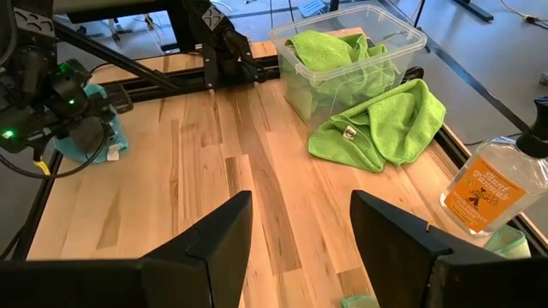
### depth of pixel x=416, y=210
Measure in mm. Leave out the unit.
448

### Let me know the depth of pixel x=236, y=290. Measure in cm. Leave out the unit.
8.2

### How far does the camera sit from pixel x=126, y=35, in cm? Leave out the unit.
267.6

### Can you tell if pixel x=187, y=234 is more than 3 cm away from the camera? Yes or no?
Yes

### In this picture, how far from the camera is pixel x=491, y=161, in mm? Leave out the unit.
342

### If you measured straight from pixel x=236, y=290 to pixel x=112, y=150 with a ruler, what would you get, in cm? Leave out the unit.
55.0

